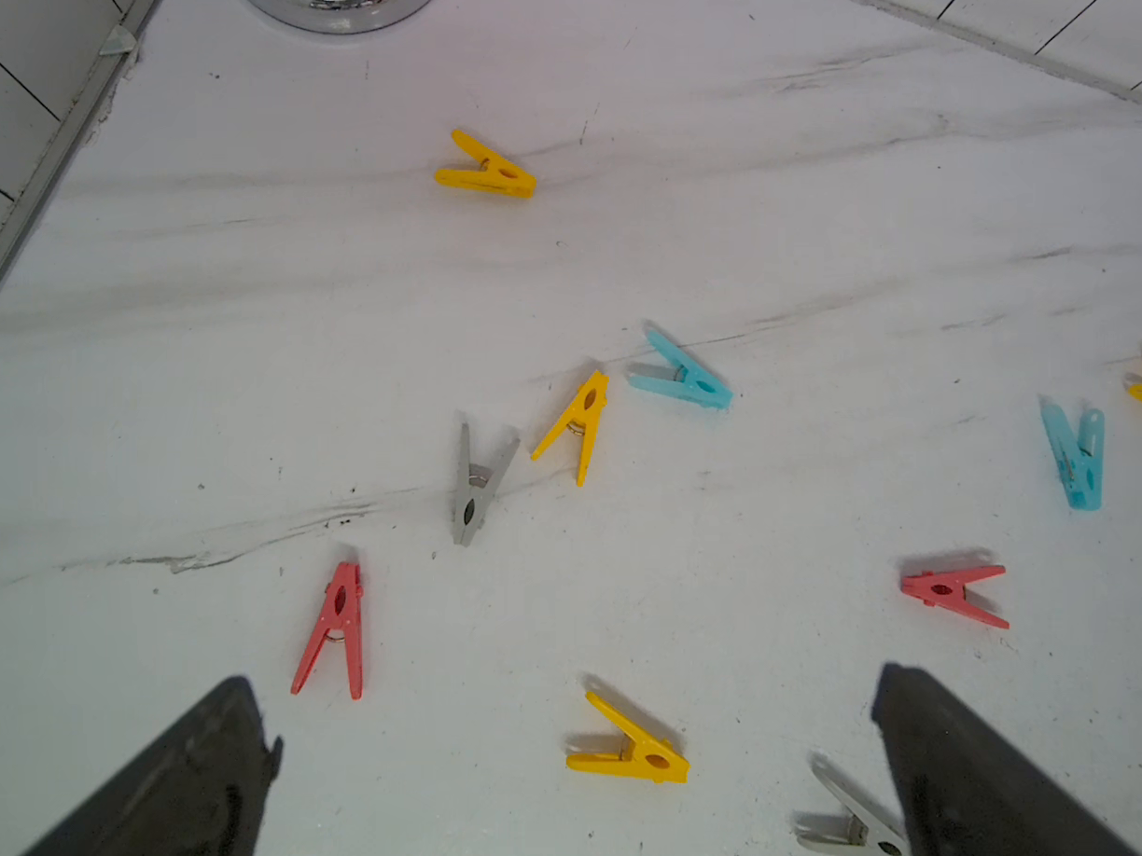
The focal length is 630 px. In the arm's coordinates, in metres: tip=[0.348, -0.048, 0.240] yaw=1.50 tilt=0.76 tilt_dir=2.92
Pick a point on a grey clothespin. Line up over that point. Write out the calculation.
Grey clothespin: pixel (479, 476)
Where the gripper would land: (485, 582)
Gap right in the image ≈ -0.004 m
Gap up in the image ≈ 0.048 m
Image right, in the arm's axes = (cos(yaw), sin(yaw)) = (cos(1.50), sin(1.50)) = (0.071, 0.997)
Image up, in the arm's axes = (-sin(yaw), cos(yaw)) = (-0.997, 0.071)
Move = gap right * image right + gap up * image up = -0.004 * (0.071, 0.997) + 0.048 * (-0.997, 0.071) = (-0.048, -0.001) m
New position = tip + move = (0.348, -0.048) + (-0.048, -0.001) = (0.300, -0.049) m
Distance to move = sqrt((-0.048)^2 + (-0.001)^2) = 0.048 m
Already lined up (within 0.02 m)? 0.048 >= 0.02, so no
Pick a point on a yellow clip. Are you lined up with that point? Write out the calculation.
Yellow clip: pixel (647, 756)
Where the gripper would land: (485, 582)
Gap right in the image ≈ 0.077 m
Gap up in the image ≈ -0.073 m
Image right, in the arm's axes = (cos(yaw), sin(yaw)) = (cos(1.50), sin(1.50)) = (0.071, 0.997)
Image up, in the arm's axes = (-sin(yaw), cos(yaw)) = (-0.997, 0.071)
Move = gap right * image right + gap up * image up = 0.077 * (0.071, 0.997) + (-0.073) * (-0.997, 0.071) = (0.078, 0.072) m
New position = tip + move = (0.348, -0.048) + (0.078, 0.072) = (0.426, 0.024) m
Distance to move = sqrt(0.078^2 + 0.072^2) = 0.106 m
Lined up (within 0.02 m)? 0.106 >= 0.02, so no
